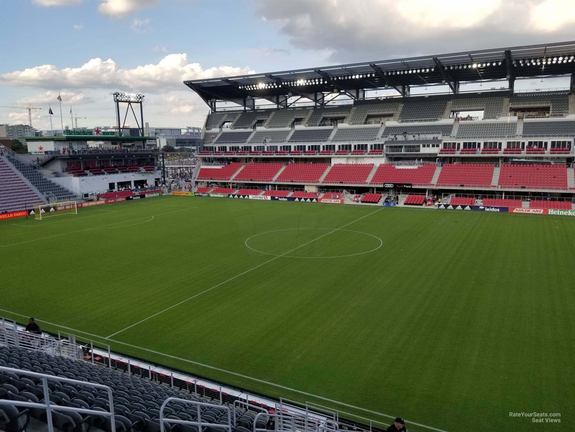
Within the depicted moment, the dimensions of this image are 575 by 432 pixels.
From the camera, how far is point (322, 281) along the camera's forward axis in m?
20.5

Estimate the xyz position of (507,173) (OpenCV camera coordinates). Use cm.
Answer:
(2569, -490, 4609)

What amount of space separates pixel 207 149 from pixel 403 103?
34.1m

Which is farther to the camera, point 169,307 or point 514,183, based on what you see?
point 514,183

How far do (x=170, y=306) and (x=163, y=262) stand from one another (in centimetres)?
730

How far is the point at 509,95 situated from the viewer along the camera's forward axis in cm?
5484

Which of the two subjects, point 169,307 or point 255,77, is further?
point 255,77

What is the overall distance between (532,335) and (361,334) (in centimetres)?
610

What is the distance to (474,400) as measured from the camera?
10.8 metres

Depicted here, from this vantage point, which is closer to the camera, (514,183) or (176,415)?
(176,415)

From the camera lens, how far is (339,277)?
2112 cm

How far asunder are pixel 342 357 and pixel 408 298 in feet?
20.1

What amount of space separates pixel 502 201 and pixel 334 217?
19099 millimetres

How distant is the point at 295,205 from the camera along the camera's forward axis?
48594 millimetres

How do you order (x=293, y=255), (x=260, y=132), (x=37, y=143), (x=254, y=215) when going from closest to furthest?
(x=293, y=255)
(x=254, y=215)
(x=37, y=143)
(x=260, y=132)

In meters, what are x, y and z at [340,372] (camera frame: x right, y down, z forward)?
(1.65, 4.88, 12.31)

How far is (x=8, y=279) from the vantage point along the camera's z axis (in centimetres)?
2166

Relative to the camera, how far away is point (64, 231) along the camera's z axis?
34688 mm

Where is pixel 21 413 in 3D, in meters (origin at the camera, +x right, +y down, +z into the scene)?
(-3.84, 2.85, 5.71)

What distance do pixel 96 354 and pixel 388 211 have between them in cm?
3484

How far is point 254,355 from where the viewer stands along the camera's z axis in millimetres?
13500

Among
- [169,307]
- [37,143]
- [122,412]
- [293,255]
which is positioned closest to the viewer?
[122,412]

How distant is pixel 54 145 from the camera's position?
55.7 meters
